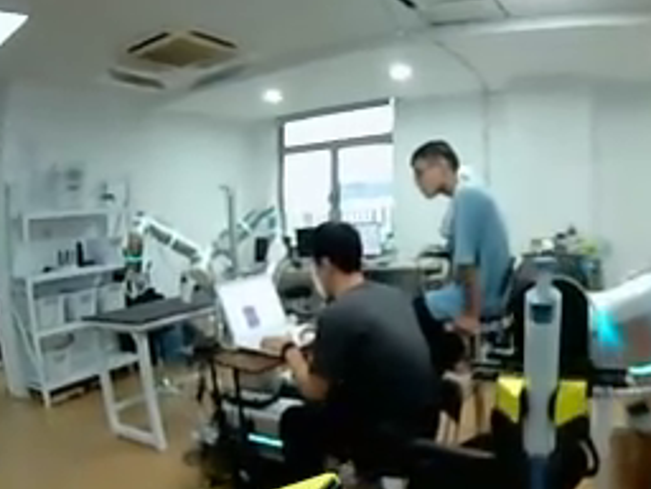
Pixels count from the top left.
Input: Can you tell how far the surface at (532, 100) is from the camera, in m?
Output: 4.90
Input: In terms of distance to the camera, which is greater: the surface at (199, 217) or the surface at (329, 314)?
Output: surface at (199, 217)
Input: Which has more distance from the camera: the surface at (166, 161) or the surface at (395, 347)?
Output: surface at (166, 161)
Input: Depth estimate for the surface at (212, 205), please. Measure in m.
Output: 6.06
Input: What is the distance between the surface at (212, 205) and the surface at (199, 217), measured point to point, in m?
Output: 0.28
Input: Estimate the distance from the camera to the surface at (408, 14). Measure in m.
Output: 3.56
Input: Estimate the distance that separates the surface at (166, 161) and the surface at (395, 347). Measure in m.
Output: 4.37
